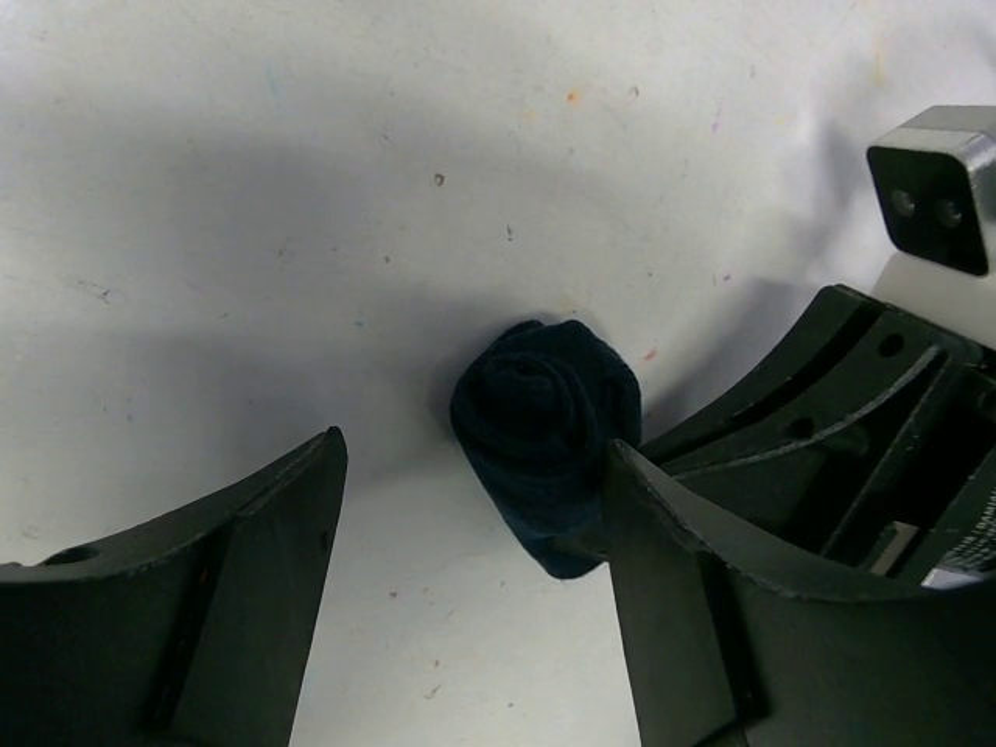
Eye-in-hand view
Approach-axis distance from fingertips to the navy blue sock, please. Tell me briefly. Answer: 0.018 metres from the fingertips.
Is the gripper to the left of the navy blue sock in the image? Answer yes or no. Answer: yes
